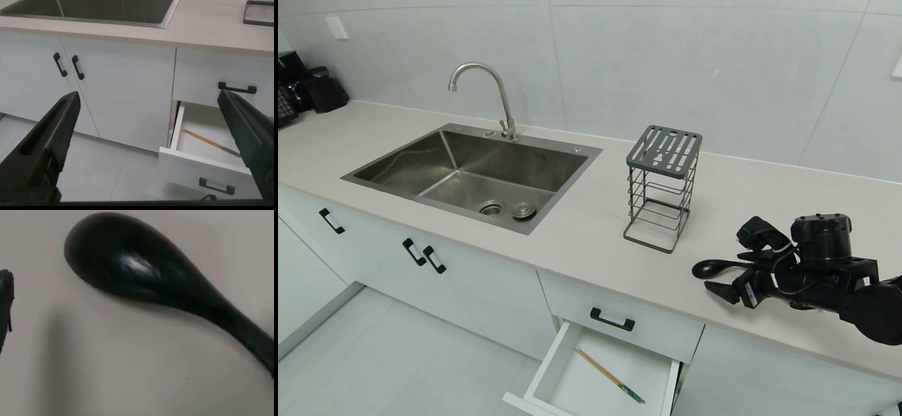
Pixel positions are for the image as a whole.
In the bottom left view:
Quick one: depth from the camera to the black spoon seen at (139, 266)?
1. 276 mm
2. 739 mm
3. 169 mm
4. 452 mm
3
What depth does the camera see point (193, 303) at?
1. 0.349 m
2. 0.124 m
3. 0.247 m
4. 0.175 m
4
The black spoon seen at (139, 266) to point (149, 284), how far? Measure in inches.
0.4 in
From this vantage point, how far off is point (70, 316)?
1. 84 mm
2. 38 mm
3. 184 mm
3
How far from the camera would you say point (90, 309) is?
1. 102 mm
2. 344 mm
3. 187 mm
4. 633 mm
3
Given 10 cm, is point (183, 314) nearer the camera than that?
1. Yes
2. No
2
